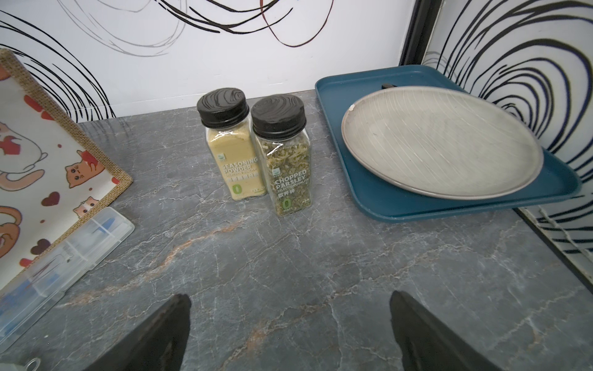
Q1. The blue tray at <390, 204> would fall on which page of a book spread, right or left, if the image is printed as-is?
A1. right

Q2. Which direction of camera yaw, right or left, would bring the blue tray at <390, 204> closer to the middle of the image?
A2. right

Q3. Which way should a virtual pan shift the view, right or left, so that the grey plate at <433, 139> drifts toward the centre?
A3. right

